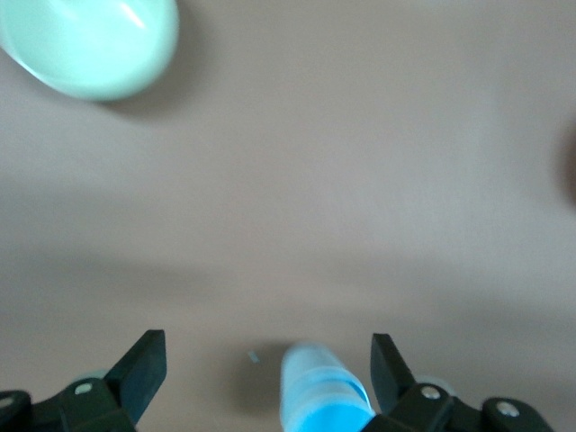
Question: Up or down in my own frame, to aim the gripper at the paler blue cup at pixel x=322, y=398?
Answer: down

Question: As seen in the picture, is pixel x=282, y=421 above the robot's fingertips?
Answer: no

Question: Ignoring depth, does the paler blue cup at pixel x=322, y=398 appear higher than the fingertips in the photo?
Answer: no

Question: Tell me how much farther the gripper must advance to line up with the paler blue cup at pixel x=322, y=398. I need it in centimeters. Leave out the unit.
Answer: 10.2

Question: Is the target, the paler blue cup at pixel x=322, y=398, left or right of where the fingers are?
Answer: right

